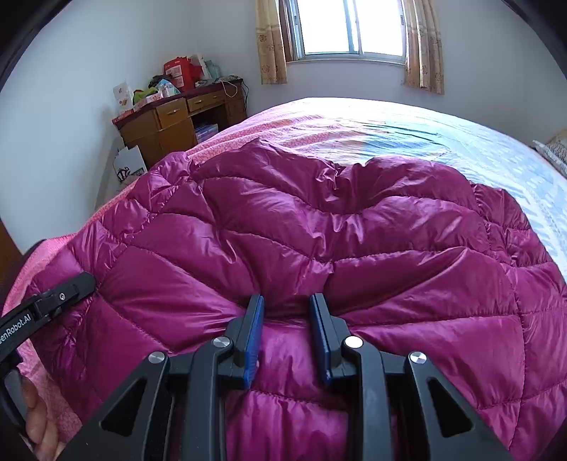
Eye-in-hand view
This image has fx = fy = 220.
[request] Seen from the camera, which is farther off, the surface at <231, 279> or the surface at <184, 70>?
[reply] The surface at <184, 70>.
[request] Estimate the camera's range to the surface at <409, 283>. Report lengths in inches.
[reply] Approximately 4.0 inches.
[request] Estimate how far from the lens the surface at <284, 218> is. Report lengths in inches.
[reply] Approximately 5.4 inches.
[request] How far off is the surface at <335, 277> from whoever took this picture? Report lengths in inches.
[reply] Approximately 4.6 inches.
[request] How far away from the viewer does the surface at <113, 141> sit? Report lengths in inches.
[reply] Approximately 45.3 inches.
